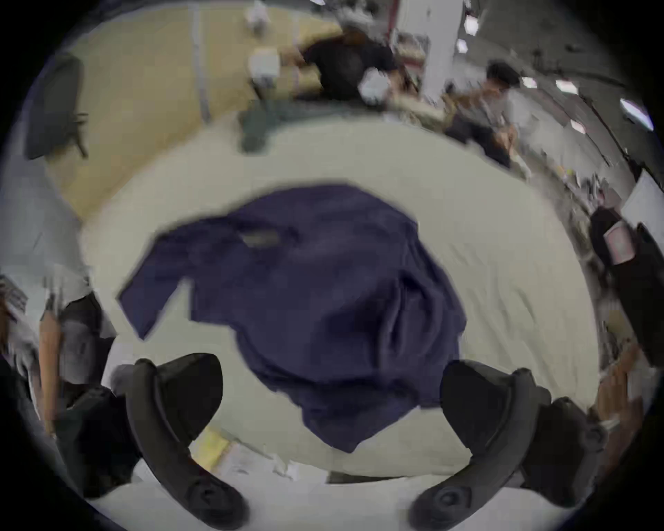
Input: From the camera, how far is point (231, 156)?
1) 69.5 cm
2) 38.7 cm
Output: 2)
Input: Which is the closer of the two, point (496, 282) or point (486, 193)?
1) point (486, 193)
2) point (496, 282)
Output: 2)
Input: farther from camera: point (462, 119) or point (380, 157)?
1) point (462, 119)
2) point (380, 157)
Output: 1)
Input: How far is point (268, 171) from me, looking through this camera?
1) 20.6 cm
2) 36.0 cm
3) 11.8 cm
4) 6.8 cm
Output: 2)
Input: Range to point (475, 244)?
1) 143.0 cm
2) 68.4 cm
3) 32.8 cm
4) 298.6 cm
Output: 3)
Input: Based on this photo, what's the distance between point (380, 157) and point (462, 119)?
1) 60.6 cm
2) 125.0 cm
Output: 2)
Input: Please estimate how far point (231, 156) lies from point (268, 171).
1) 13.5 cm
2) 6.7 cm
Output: 1)
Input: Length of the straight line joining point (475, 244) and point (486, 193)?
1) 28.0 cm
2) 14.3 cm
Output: 1)
